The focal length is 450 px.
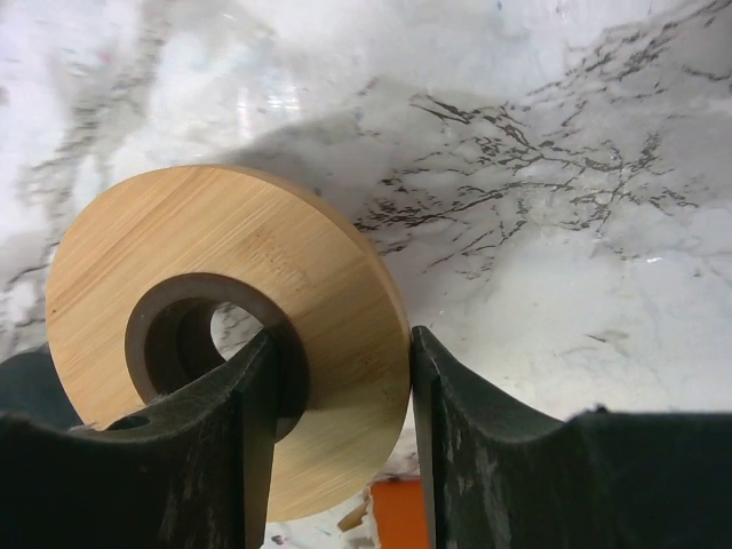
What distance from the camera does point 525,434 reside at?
6.3 cm

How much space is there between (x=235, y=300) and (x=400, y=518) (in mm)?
146

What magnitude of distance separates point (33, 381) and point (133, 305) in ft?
0.463

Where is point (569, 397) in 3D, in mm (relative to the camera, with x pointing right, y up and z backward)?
(85, -51, -190)

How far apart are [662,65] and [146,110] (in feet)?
0.581

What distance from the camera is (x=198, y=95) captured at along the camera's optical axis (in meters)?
0.164

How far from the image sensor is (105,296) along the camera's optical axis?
0.138 meters

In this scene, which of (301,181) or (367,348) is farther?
(301,181)

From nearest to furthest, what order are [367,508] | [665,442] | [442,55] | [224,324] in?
[665,442] < [442,55] < [224,324] < [367,508]

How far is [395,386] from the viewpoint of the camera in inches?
5.14

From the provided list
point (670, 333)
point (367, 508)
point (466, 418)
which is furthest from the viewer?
point (367, 508)

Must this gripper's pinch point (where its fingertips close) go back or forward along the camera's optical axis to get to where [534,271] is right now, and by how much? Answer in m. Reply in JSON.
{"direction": "forward", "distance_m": 0.019}

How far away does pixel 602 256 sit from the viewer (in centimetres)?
16.1

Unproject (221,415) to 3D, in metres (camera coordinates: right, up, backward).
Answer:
(-0.028, -0.026, -0.084)

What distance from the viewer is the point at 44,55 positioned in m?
0.169

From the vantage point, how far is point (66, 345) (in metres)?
0.147

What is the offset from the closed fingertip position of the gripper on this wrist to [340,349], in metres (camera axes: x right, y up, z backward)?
(-0.003, -0.001, 0.020)

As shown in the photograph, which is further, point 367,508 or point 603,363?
point 367,508

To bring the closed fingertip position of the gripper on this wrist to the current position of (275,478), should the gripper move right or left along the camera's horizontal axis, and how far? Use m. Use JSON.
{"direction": "left", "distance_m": 0.025}

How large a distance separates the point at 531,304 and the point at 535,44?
3.60 inches

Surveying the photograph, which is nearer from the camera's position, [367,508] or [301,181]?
[301,181]

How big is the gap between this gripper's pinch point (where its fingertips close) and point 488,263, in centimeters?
6.1

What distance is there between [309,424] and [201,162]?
0.109 m

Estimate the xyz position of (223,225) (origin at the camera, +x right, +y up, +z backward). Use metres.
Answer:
(-0.040, 0.014, -0.123)

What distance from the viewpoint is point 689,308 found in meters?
0.163

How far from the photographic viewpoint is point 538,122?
145 mm

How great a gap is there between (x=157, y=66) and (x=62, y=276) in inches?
3.24
